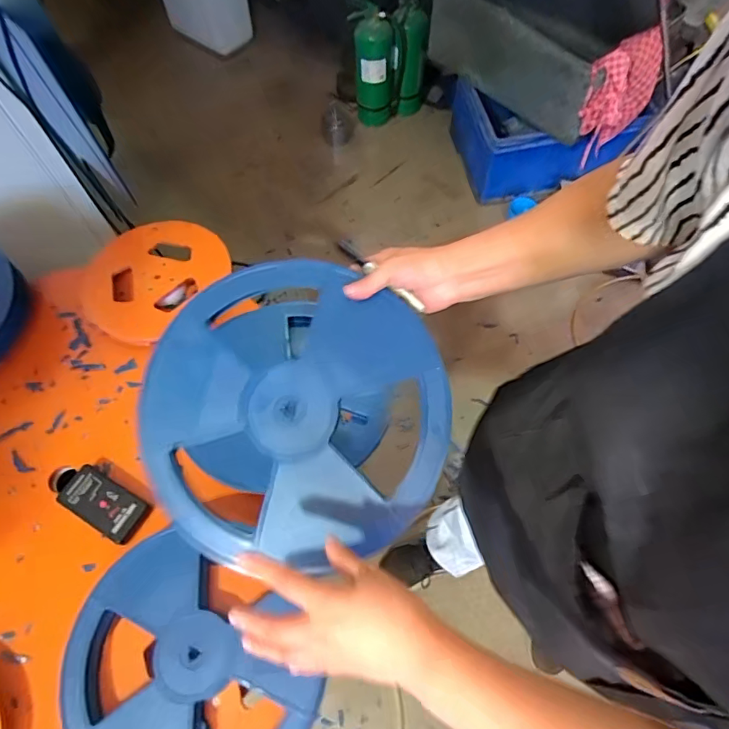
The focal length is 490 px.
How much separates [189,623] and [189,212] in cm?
139.1

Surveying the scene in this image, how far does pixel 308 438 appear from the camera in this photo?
0.502m

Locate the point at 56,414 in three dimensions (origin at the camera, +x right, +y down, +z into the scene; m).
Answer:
(-0.520, 0.085, 0.827)

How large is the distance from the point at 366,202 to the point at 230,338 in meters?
1.196

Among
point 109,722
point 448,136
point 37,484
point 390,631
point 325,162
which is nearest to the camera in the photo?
point 390,631

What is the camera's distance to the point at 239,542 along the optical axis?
19.26 inches

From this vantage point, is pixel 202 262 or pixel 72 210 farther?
pixel 72 210

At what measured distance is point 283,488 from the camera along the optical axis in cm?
49.6

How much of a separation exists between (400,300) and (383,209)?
1.138 metres

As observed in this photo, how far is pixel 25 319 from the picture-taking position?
35.09 inches

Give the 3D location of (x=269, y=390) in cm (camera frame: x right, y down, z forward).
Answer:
(-10.0, 2.7, 51.4)

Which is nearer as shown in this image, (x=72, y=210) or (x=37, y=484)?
(x=37, y=484)

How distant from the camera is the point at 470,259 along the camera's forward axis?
470mm

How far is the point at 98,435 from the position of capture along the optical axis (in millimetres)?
814

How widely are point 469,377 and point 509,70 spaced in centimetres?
80.4

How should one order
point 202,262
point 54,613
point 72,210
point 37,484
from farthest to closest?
point 72,210, point 202,262, point 37,484, point 54,613

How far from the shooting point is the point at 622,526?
0.909ft

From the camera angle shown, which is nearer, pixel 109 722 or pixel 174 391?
pixel 174 391

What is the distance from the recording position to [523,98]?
4.141 feet

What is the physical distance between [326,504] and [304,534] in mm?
36

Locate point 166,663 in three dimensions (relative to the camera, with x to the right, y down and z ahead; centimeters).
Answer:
(-24.7, 37.3, 61.1)

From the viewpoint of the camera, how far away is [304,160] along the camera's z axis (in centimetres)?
185.4

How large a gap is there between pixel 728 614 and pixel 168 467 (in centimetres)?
47.1
